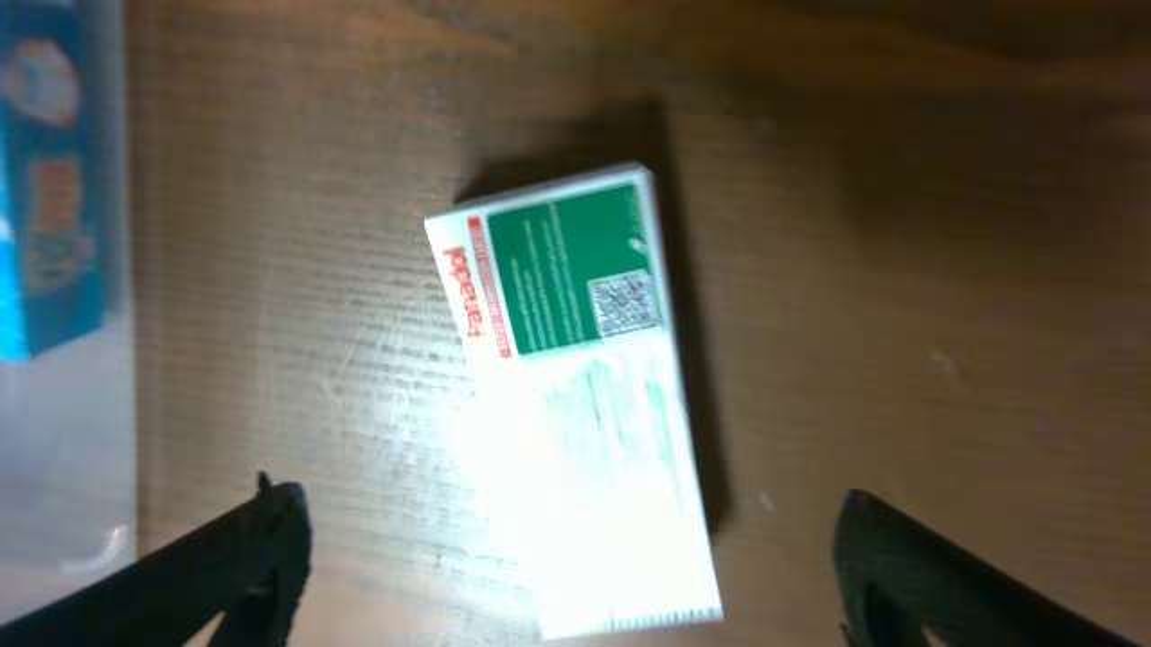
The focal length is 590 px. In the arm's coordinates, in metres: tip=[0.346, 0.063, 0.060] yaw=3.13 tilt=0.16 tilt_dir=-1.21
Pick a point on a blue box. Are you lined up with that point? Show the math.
Blue box: pixel (49, 203)
Going straight down, the gripper lands at: (582, 407)
Offset right in the picture ≈ -0.135 m
Offset up in the picture ≈ 0.046 m
Picture right, in the arm's axes = (cos(yaw), sin(yaw)) = (cos(3.13), sin(3.13)) = (-1.000, 0.012)
Picture up, in the arm's axes = (-sin(yaw), cos(yaw)) = (-0.012, -1.000)
Move = offset right * picture right + offset up * picture up = -0.135 * (-1.000, 0.012) + 0.046 * (-0.012, -1.000) = (0.134, -0.048) m
Target = tip + move = (0.346, 0.063) + (0.134, -0.048) = (0.480, 0.015) m
Distance to move = sqrt(0.134^2 + (-0.048)^2) = 0.142 m
Lined up (within 0.02 m)? 0.142 >= 0.02, so no
